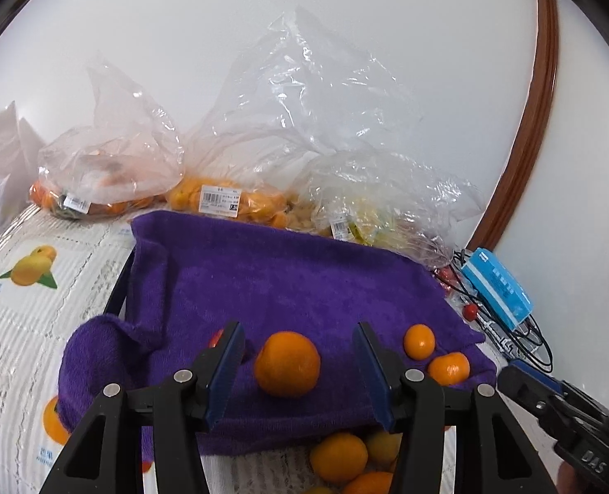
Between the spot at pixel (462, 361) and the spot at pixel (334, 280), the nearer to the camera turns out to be the spot at pixel (462, 361).
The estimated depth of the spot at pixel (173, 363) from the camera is 5.5 in.
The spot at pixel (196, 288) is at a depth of 8.2 in.
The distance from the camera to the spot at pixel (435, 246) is 12.5 in.
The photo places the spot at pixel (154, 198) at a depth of 11.7 in.
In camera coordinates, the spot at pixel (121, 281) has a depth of 5.8 in.
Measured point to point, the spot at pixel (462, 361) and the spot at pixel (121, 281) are 11.3 in apart.
